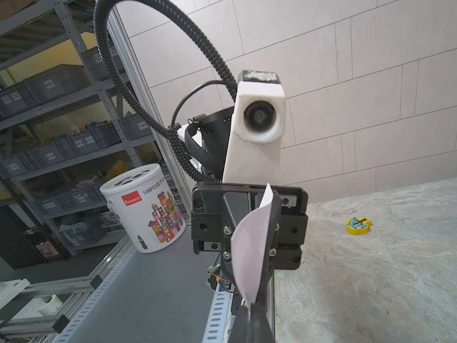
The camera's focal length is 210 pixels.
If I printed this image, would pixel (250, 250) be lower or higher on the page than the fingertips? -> Higher.
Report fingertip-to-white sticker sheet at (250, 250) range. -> About 1.1in.
